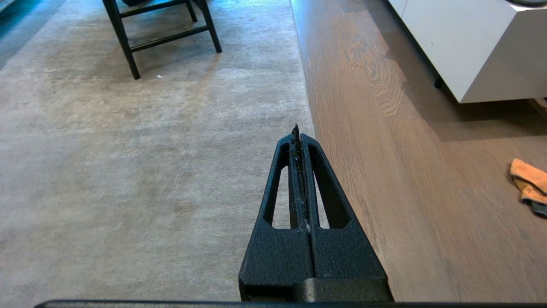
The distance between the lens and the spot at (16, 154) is 0.997 meters.
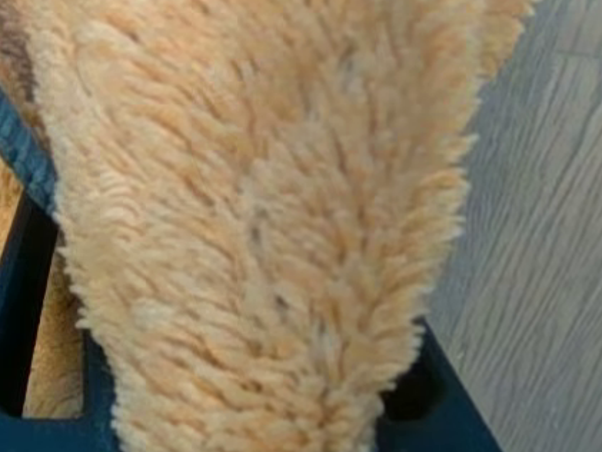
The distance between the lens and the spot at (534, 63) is 0.460 meters.
